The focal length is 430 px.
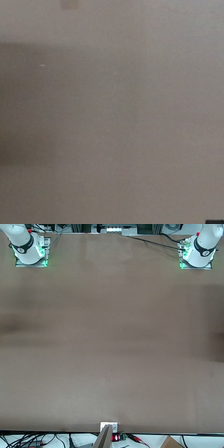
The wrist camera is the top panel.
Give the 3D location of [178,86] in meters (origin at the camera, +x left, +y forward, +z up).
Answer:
(-0.089, 0.575, 0.036)

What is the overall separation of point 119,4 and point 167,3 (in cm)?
6.4

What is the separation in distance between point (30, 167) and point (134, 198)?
5.92 inches

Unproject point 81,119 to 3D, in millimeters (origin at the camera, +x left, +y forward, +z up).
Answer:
(41, 576, -9)

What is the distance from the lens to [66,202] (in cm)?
60.0

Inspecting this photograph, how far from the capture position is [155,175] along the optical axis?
601mm

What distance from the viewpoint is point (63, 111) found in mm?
571

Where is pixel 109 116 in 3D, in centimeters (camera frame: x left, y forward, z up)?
(0.4, 57.8, -0.6)

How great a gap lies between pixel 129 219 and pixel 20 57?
270 mm

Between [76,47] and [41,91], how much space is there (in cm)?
7.5

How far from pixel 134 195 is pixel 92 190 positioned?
0.058 m

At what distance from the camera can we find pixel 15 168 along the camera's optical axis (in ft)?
1.917

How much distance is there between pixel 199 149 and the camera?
598 mm

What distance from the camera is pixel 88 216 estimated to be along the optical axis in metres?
0.607

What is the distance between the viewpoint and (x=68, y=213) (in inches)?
23.79

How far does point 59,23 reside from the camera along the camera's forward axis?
545mm

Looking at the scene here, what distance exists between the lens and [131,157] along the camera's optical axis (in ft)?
1.946
